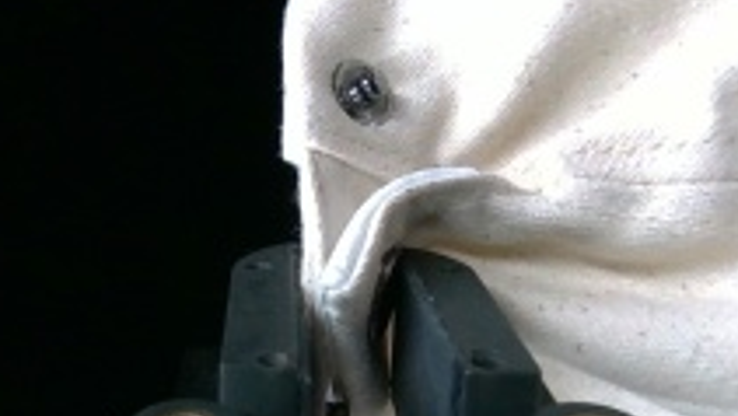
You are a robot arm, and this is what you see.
### Depth estimate for the spot at (85, 347), please.
(A) 51 centimeters
(B) 107 centimeters
(B)

### Depth estimate for the spot at (43, 15), please.
(A) 100 centimeters
(B) 152 centimeters
(A)

### Depth estimate for the spot at (522, 291), please.
(A) 10 centimeters
(B) 16 centimeters
(B)

### Depth estimate for the spot at (337, 312), please.
(A) 10 centimeters
(B) 19 centimeters
(C) 34 centimeters
(A)

### Depth estimate for the spot at (33, 22), please.
(A) 99 centimeters
(B) 70 centimeters
(C) 36 centimeters
(D) 50 centimeters
(A)

